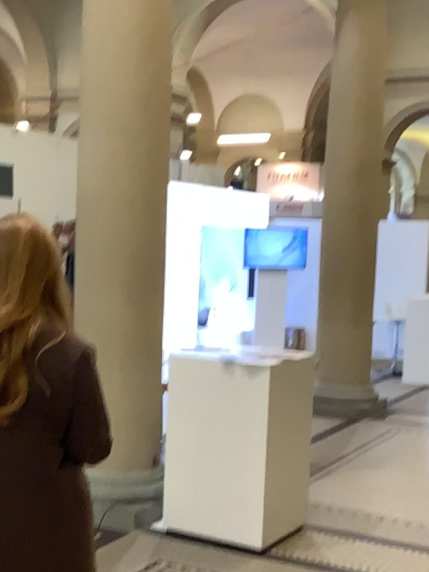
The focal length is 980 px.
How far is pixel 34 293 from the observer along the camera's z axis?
231 cm

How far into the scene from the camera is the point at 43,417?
2.24 meters

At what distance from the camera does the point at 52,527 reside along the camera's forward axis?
2293 mm

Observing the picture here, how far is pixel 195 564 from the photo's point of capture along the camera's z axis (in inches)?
189

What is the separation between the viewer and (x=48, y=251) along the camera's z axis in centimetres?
235
